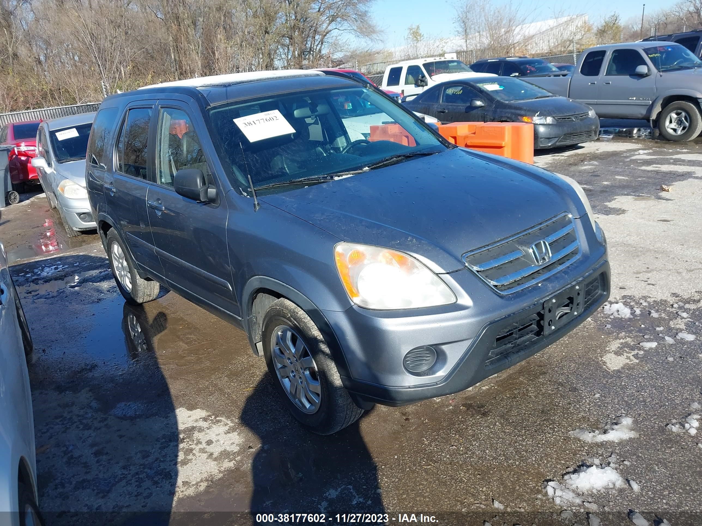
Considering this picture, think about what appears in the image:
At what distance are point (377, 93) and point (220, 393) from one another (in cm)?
261

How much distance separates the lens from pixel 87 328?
5461 mm

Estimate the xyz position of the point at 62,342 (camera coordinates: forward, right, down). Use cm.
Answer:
(520, -260, 71)

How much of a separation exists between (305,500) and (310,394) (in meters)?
0.60

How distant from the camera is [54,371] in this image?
4664 mm

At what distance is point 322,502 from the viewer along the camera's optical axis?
2.81 metres

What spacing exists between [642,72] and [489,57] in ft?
87.5

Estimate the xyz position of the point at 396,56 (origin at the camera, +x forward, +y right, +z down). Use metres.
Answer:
(50.41, 3.93, -18.00)

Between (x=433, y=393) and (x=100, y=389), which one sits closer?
(x=433, y=393)

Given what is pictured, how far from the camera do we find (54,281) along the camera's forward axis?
22.5ft

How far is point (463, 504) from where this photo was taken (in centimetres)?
270

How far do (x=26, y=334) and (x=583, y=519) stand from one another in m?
4.45

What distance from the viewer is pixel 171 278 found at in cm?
448

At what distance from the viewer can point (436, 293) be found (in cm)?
277

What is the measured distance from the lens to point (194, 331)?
5074 mm

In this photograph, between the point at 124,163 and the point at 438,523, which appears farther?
the point at 124,163

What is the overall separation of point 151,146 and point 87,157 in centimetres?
188

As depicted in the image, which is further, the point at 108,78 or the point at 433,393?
the point at 108,78

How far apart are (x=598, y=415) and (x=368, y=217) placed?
66.2 inches

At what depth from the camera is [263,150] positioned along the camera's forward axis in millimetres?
3686

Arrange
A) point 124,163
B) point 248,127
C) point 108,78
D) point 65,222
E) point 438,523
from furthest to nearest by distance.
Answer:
point 108,78
point 65,222
point 124,163
point 248,127
point 438,523

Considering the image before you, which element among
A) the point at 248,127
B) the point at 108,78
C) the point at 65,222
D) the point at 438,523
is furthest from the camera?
the point at 108,78

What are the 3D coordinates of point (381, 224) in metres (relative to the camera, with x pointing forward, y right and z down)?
(2.99, 0.16, -0.20)
